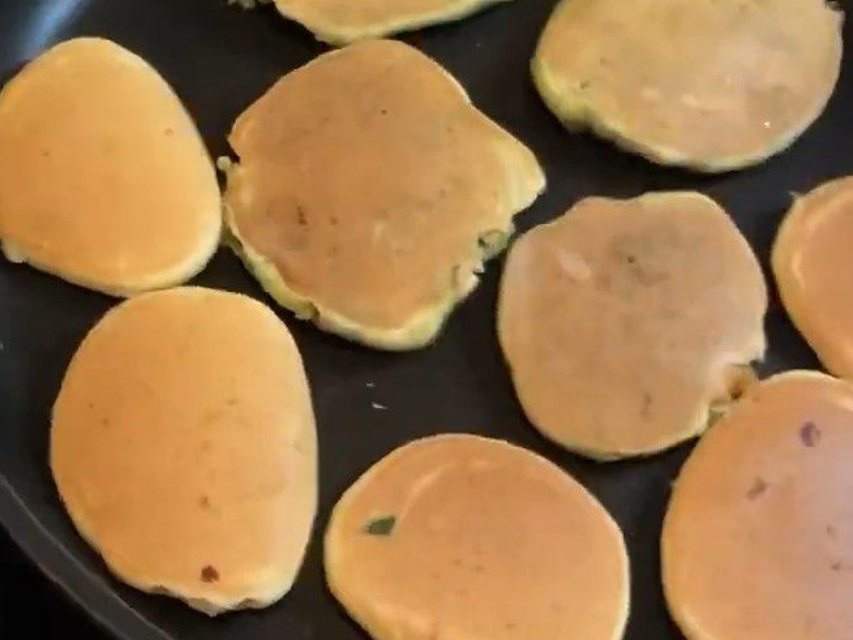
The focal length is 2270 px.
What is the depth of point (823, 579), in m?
0.524
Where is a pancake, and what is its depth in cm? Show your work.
Location: (189, 449)
Opposite edges: (158, 292), (223, 610)
Apparent size = √((223 − 158)² + (610 − 292)²) = 325 px
Actual size ≈ 7.4 cm
Distance = focal length × actual size ÷ apparent size = 2270 × 7.4 ÷ 325 = 51.7 cm
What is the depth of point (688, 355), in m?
0.549
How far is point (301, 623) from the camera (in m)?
0.514
